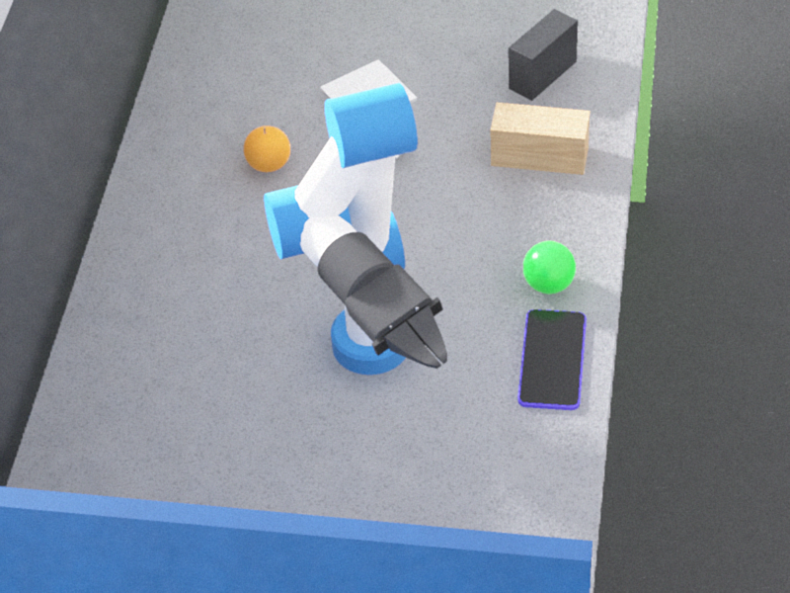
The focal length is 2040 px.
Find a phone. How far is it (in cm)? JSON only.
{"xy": [552, 360], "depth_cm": 251.8}
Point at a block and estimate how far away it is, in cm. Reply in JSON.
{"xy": [539, 138], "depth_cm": 271.1}
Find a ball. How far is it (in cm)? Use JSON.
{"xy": [549, 267], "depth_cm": 255.5}
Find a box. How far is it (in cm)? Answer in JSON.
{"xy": [542, 54], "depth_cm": 280.7}
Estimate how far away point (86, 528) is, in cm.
170.0
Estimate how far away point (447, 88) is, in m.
2.873
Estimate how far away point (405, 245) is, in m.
2.672
